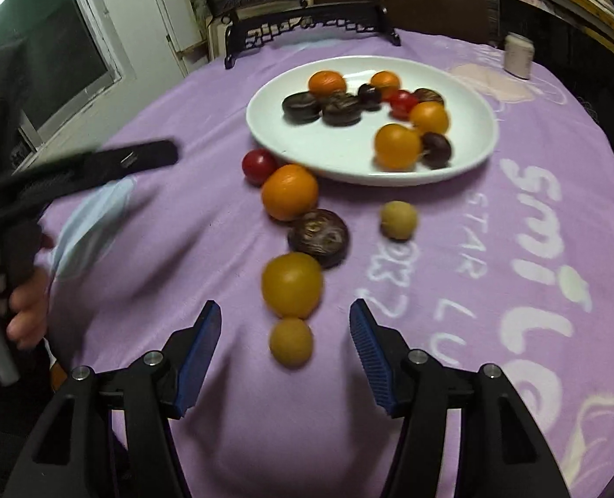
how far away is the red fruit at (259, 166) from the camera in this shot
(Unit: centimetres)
20.7
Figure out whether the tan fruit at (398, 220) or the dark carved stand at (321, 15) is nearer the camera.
tan fruit
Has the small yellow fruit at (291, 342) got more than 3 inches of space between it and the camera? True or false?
true
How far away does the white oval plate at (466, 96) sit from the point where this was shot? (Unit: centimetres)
22.8
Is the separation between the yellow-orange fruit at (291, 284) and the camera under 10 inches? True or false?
true
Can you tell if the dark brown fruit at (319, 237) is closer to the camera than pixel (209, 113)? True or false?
true
